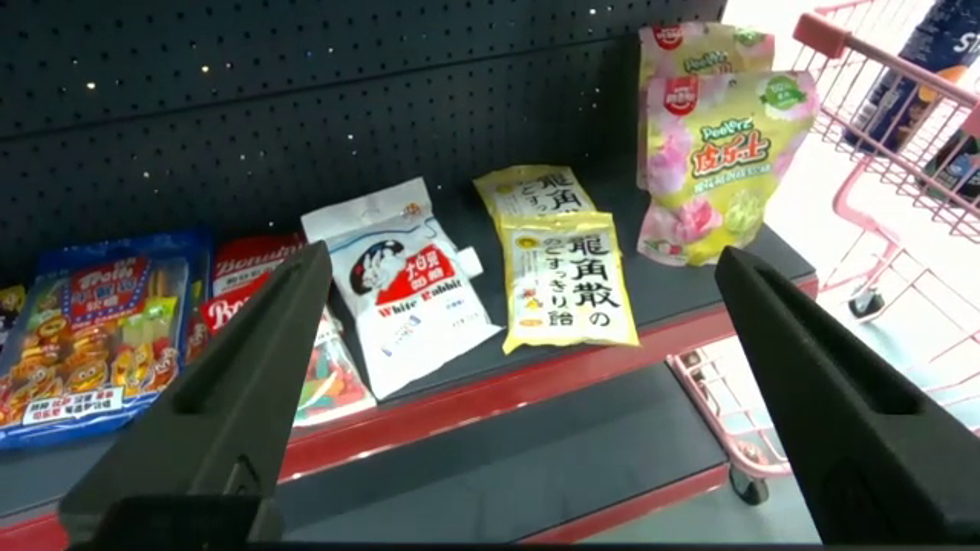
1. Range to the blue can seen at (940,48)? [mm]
478 mm
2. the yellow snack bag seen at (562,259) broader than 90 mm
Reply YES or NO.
YES
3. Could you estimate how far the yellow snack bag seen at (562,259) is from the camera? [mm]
543 mm
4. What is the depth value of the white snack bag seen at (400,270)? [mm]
506 mm
